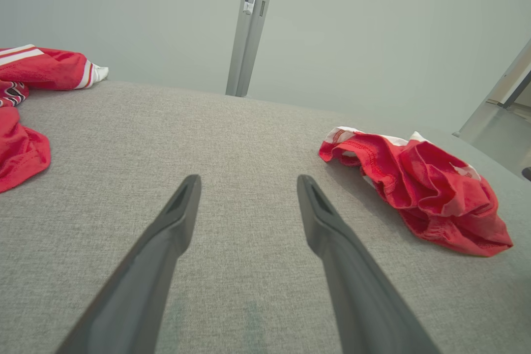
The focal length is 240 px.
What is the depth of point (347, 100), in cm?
83.2
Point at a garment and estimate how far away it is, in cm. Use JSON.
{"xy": [428, 183], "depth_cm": 20.1}
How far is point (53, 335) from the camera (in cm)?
12.2
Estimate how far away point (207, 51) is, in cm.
65.5
